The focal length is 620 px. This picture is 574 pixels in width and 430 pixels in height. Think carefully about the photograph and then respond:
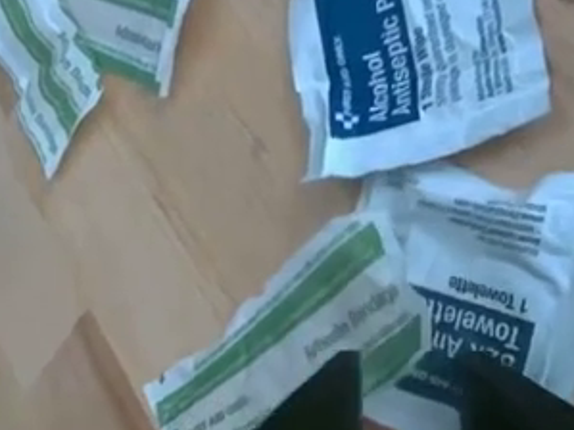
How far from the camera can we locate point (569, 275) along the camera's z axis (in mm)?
100

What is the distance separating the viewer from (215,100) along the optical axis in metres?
0.153

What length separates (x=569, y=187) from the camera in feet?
0.333

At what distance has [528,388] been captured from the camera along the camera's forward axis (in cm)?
8.2

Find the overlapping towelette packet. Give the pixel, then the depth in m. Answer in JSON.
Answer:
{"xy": [511, 286], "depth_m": 0.106}

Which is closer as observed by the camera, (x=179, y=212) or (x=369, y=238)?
(x=369, y=238)

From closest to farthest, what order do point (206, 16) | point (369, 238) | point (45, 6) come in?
point (369, 238)
point (206, 16)
point (45, 6)

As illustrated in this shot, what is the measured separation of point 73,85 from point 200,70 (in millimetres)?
48

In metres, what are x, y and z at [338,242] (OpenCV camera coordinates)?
(0.011, 0.006, 0.128)

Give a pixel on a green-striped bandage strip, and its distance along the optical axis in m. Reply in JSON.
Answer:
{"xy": [292, 348], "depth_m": 0.137}

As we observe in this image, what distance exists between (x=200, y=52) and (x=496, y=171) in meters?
0.081

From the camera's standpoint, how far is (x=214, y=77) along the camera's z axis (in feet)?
0.505

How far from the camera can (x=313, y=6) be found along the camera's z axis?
0.133 meters

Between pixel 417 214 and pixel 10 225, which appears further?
pixel 10 225

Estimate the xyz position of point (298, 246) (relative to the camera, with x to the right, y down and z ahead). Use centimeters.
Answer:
(0.3, 0.7, 13.6)

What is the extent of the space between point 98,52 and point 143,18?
0.75 inches

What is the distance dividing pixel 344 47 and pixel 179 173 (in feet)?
0.181

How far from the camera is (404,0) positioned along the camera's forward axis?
0.398 ft

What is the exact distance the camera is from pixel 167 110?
0.163 metres
